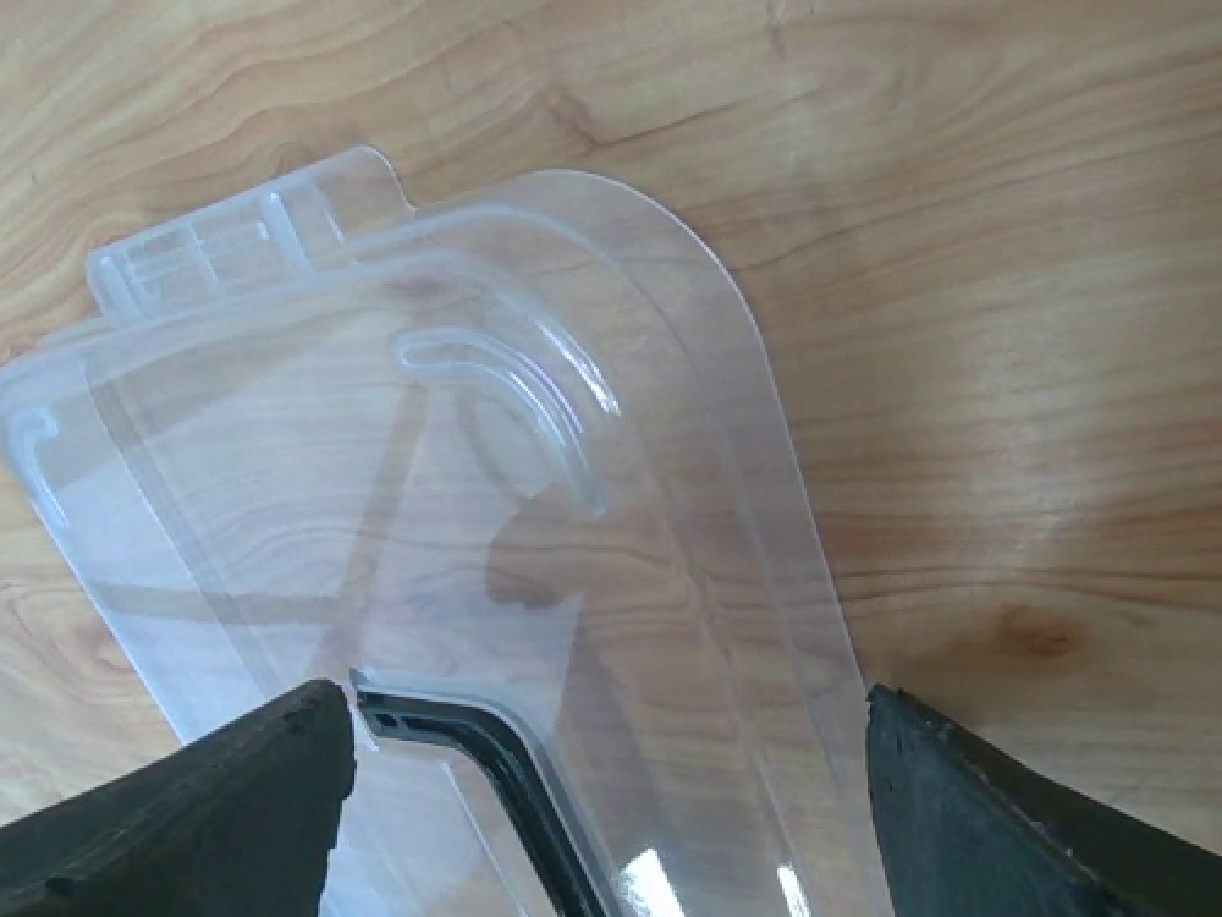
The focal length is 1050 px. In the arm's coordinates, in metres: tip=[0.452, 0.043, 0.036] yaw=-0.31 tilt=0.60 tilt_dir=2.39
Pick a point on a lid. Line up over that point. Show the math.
Lid: pixel (397, 451)
Going straight down, the gripper lands at: (684, 634)
Error right in the image ≈ -0.055 m
Error up in the image ≈ 0.017 m
Image right, in the arm's axes = (cos(yaw), sin(yaw)) = (cos(-0.31), sin(-0.31)) = (0.952, -0.305)
Image up, in the arm's axes = (-sin(yaw), cos(yaw)) = (0.305, 0.952)
Move = error right × image right + error up × image up = -0.055 × (0.952, -0.305) + 0.017 × (0.305, 0.952) = (-0.047, 0.033) m
Goal = tip + move = (0.452, 0.043) + (-0.047, 0.033) = (0.405, 0.076) m
Distance to move = √((-0.047)² + 0.033²) = 0.057 m
Lined up already (within 0.02 m)? 0.057 ≥ 0.02, so no
